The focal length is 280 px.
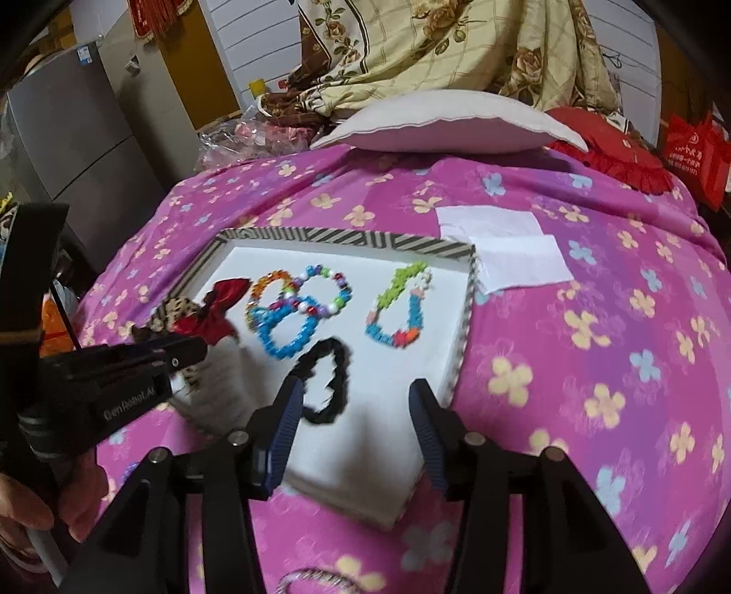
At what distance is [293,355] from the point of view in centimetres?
24.1

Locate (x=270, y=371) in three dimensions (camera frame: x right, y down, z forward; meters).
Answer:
(-0.073, 0.052, 0.236)

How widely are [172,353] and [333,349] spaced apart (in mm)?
122

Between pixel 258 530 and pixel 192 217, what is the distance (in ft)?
2.01

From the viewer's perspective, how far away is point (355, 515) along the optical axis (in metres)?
0.13

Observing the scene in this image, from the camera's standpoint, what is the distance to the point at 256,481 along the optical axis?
65mm

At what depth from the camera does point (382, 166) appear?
0.43 m

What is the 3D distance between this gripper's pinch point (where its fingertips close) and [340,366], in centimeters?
8.4

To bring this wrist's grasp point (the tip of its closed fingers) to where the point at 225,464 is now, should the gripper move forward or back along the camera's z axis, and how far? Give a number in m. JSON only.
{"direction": "back", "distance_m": 0.064}

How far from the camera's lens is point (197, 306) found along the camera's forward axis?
12.28 inches

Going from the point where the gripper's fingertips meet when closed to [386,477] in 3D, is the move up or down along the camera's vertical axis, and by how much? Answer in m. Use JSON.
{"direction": "down", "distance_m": 0.074}

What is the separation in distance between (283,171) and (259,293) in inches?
14.57

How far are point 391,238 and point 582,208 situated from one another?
0.31 m

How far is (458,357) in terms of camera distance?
6.98 inches

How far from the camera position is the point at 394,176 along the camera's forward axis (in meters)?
0.41

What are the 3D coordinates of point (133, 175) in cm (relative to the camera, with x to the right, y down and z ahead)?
(-109.3, -68.1, 94.2)

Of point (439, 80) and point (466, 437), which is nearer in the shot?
point (466, 437)

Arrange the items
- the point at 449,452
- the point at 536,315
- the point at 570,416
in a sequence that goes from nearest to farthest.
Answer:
1. the point at 449,452
2. the point at 570,416
3. the point at 536,315

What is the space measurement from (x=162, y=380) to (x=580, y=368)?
11.14 inches

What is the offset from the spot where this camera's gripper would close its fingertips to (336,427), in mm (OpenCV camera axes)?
(-13, 48, 65)

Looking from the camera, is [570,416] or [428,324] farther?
[428,324]

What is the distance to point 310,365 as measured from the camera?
22.4cm

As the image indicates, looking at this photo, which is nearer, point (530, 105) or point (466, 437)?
point (466, 437)

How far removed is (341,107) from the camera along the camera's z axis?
2.008ft

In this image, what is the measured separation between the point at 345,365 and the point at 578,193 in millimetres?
391

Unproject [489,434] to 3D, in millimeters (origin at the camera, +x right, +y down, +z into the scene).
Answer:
(94, 84, 164)

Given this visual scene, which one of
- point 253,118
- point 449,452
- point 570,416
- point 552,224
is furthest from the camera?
point 253,118
